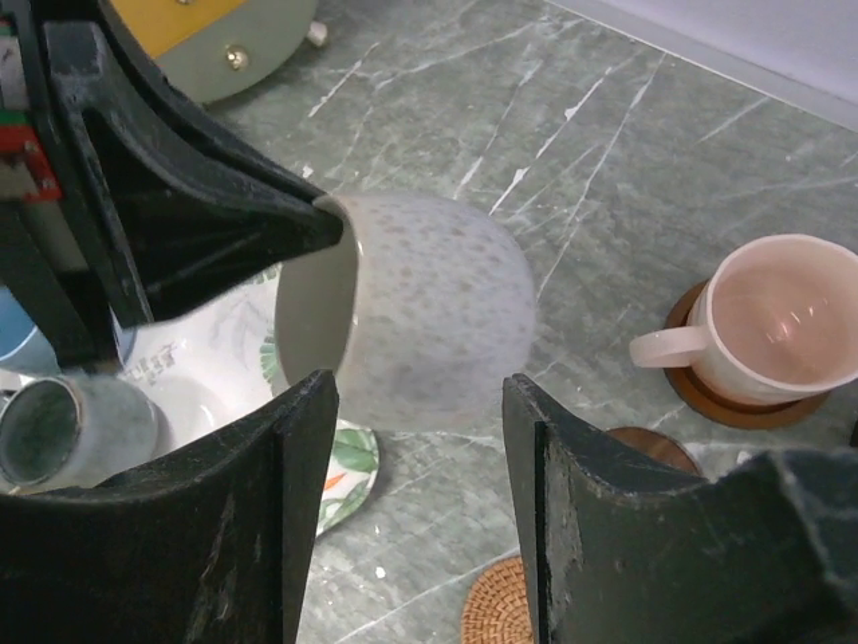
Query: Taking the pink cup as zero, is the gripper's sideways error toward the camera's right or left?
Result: left
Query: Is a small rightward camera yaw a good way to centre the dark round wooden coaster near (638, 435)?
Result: yes
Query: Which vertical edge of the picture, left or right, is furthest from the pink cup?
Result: left
